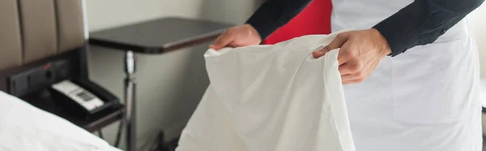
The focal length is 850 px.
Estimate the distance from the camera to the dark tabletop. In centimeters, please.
about 275 centimetres
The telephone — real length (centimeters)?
about 20 centimetres
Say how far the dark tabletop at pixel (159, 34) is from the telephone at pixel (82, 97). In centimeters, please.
about 40 centimetres
